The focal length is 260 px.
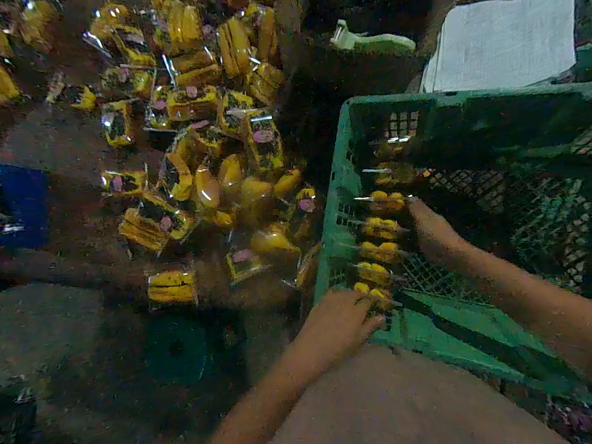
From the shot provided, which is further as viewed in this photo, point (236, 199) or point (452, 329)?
point (236, 199)

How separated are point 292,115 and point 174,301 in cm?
48.5

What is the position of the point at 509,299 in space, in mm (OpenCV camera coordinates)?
(286, 105, 356)

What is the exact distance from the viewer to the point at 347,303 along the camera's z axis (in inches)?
15.98

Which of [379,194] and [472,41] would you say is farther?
[472,41]

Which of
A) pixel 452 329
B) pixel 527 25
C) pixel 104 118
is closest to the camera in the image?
pixel 452 329

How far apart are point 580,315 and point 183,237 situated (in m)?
0.650

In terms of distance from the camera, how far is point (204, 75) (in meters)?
0.579

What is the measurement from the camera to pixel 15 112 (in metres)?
0.732

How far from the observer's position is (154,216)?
56.9cm

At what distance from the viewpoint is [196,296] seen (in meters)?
0.611

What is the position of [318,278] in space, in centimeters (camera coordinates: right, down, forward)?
(3.7, 9.3, 44.0)

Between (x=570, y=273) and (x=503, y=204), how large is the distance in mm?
159

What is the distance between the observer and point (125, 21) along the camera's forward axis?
0.653 m

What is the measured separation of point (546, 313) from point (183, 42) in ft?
2.532

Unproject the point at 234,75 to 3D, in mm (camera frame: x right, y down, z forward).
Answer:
(-134, -319, 576)

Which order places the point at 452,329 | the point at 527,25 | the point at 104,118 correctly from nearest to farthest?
the point at 452,329 < the point at 527,25 < the point at 104,118

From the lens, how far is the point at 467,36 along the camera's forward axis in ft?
1.886

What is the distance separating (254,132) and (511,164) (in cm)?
49.0

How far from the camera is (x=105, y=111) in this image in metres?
0.638

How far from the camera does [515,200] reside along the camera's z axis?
507mm

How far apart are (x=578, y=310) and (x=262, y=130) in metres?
0.512

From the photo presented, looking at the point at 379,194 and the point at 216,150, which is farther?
the point at 216,150
